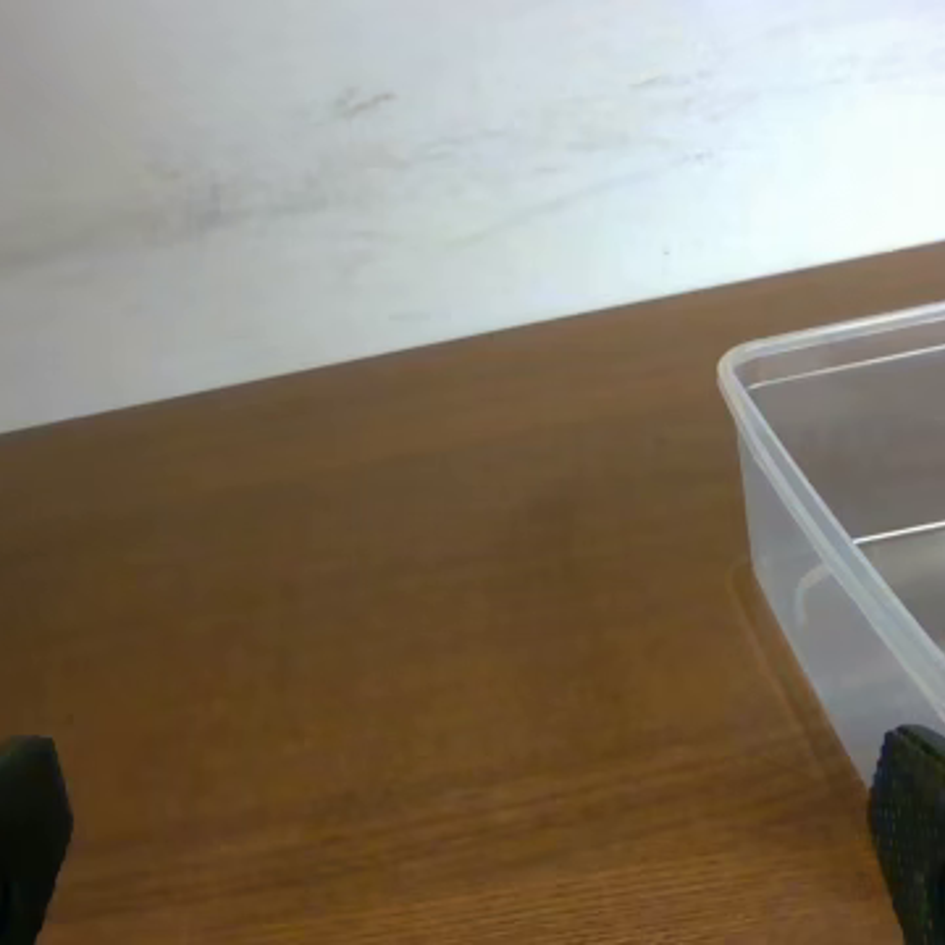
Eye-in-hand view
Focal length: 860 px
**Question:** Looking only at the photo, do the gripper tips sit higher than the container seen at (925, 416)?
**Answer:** No.

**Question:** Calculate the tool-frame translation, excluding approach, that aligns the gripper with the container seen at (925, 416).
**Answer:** It's 17.7 centimeters to the right and 5.3 centimeters down.

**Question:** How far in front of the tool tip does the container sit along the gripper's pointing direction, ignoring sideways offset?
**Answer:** Estimated 23.8 centimeters.

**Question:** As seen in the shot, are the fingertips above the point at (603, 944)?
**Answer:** Yes.

